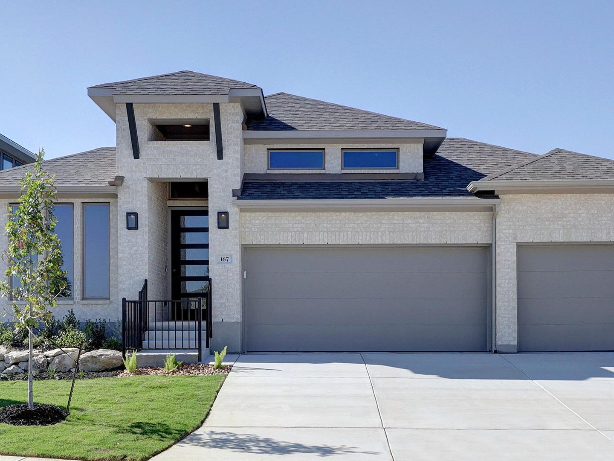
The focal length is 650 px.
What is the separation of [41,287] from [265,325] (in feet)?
18.7

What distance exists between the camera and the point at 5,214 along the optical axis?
1339cm

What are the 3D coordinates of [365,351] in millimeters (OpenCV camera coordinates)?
(1166, 2394, 12917)

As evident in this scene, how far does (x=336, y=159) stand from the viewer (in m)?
14.1

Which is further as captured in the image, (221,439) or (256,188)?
(256,188)

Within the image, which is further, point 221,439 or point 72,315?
point 72,315

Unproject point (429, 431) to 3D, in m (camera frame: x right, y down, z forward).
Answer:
(1.40, 2.29, 7.40)

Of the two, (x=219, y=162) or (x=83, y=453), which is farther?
(x=219, y=162)

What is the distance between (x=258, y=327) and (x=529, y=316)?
5.37 meters

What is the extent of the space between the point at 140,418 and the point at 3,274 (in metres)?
6.94

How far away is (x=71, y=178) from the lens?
13.5 m

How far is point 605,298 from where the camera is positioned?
501 inches

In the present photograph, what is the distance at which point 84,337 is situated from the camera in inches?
467

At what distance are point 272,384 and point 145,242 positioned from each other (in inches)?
175

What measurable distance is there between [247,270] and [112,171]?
12.1 feet

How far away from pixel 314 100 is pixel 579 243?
716cm

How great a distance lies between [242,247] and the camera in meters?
13.0

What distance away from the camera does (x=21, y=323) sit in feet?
26.3

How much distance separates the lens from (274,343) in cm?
1300

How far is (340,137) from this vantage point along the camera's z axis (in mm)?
13867

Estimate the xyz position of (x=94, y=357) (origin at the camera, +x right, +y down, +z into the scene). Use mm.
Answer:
(-3638, 2175, 11200)
